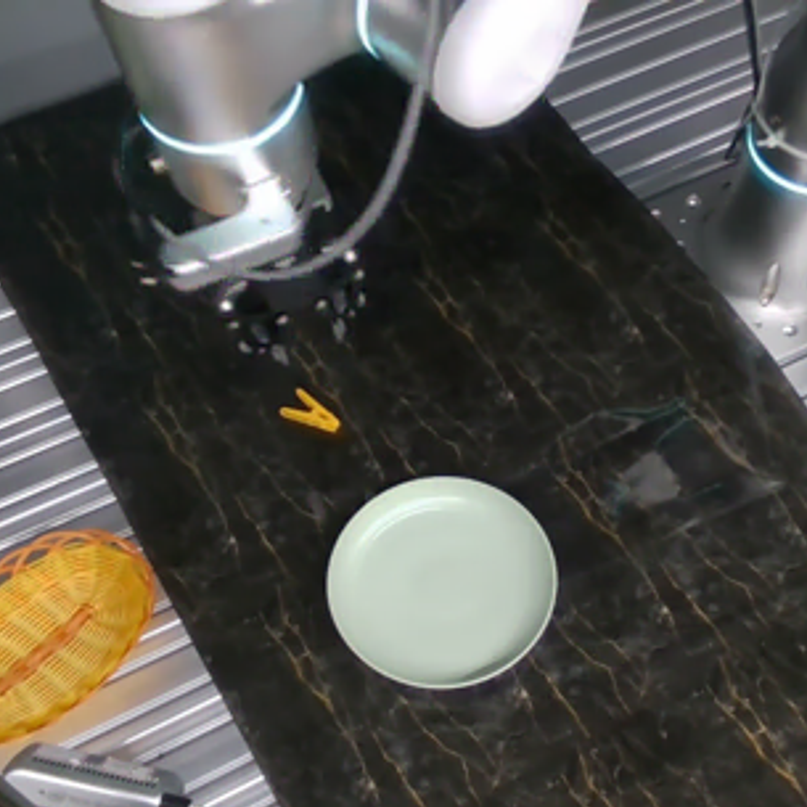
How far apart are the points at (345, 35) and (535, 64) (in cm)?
10.8
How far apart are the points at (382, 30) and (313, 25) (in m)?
0.038
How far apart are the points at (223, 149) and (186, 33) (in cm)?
9.7
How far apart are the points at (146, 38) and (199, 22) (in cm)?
3.0
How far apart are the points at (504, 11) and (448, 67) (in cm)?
4.1
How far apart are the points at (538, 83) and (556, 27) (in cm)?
3.5
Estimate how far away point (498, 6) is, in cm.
62.6
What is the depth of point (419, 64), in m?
0.656
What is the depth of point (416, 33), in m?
0.646
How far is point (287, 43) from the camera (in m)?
0.669
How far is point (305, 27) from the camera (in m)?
0.664
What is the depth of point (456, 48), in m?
0.636
